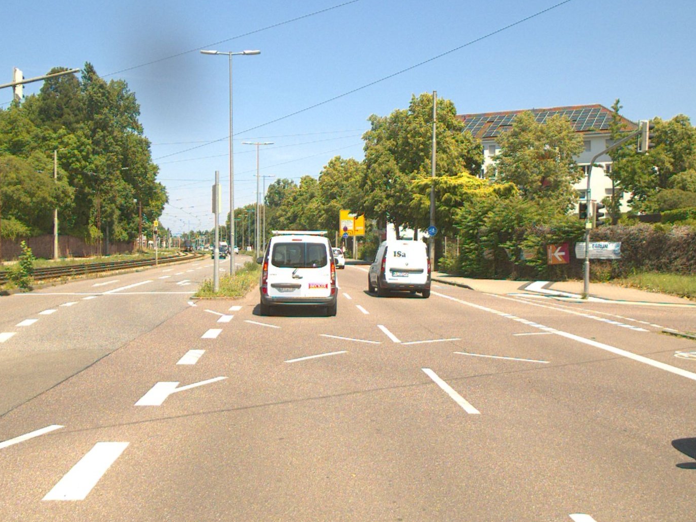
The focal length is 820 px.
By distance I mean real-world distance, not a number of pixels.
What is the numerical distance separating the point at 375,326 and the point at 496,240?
2615 cm

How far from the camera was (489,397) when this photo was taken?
8.53 meters

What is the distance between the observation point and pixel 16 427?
22.4 ft

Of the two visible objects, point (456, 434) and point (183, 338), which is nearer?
point (456, 434)

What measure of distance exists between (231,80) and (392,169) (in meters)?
46.7

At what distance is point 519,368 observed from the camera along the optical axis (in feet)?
35.4

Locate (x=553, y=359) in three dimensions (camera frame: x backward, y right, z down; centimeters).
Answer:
(-1170, 288, 132)

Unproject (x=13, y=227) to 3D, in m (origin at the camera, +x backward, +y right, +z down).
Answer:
(-67.98, -28.06, -2.70)

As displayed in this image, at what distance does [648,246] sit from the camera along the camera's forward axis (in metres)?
33.8

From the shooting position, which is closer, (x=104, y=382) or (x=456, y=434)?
(x=456, y=434)

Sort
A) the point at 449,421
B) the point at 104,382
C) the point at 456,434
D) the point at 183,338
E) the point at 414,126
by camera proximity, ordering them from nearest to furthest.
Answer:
the point at 456,434, the point at 449,421, the point at 104,382, the point at 183,338, the point at 414,126

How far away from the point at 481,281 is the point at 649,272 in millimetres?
7243

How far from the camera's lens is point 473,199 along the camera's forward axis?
1736 inches

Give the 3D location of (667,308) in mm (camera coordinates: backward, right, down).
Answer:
(-23291, 8897, 1258)

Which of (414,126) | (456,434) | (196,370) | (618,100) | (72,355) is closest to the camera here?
(456,434)

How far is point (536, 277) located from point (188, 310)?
23.2 m

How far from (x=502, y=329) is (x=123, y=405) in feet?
31.5

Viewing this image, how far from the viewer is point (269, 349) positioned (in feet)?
40.5

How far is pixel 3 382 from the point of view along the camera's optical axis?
30.5ft

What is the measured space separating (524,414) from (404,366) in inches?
127

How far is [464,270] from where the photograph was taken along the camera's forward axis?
44.6 meters

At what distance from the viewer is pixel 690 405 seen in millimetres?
8359

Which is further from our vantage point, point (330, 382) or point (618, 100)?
point (618, 100)
